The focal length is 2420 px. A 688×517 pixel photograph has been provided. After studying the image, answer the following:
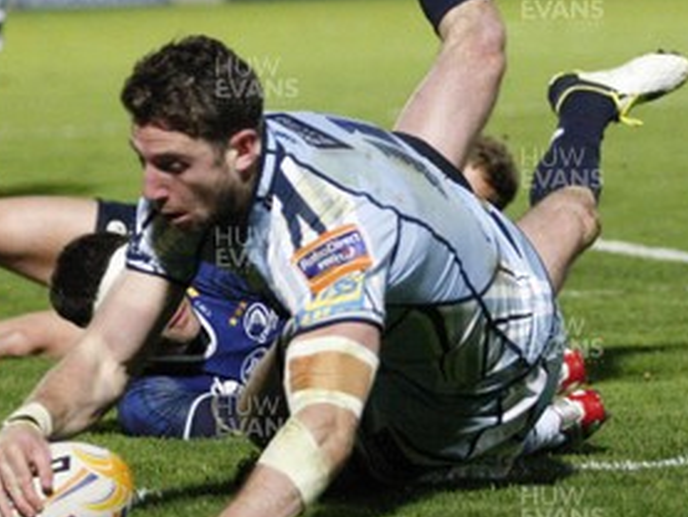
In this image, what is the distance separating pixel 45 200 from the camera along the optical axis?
8.82 metres

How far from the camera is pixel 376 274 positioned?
17.8 feet

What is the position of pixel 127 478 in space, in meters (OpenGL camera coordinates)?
(-0.53, -0.54, -5.97)

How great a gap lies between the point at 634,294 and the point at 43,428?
4801 millimetres

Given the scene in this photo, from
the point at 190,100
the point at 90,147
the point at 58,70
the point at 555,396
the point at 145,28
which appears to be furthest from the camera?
the point at 145,28

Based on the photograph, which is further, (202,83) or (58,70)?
(58,70)

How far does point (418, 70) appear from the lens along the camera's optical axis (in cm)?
2400

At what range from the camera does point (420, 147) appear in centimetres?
630

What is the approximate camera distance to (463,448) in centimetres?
632

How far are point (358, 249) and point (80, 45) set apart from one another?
82.0 feet

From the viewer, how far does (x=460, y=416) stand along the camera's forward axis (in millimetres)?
6203

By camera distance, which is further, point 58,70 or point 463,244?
point 58,70

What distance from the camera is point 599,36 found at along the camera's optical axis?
28.5 meters

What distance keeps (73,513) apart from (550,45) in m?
22.5

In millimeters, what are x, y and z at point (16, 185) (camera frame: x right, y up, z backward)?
(-2018, 450, -14841)

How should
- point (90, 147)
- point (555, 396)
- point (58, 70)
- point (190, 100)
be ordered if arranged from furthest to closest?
1. point (58, 70)
2. point (90, 147)
3. point (555, 396)
4. point (190, 100)

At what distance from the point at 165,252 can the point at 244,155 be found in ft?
1.59

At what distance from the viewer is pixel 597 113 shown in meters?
8.04

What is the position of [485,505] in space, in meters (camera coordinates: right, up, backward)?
(0.36, -0.63, -6.17)

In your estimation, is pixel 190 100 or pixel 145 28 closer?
pixel 190 100

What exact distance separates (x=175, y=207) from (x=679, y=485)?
170cm

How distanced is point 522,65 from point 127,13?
15195 millimetres

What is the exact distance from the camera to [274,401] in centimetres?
631
